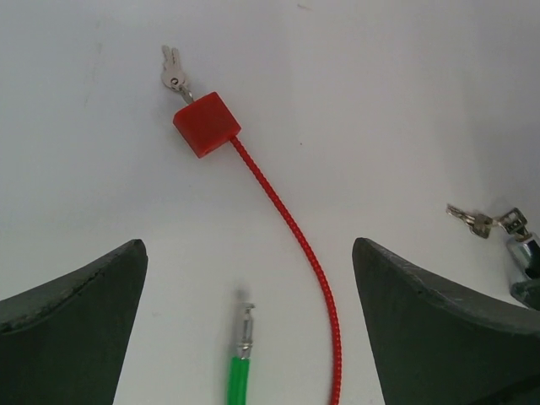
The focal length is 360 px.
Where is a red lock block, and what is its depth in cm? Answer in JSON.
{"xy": [206, 124], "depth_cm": 23.2}
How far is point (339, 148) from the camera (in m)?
0.27
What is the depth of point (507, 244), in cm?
29.3
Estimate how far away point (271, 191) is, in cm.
25.0
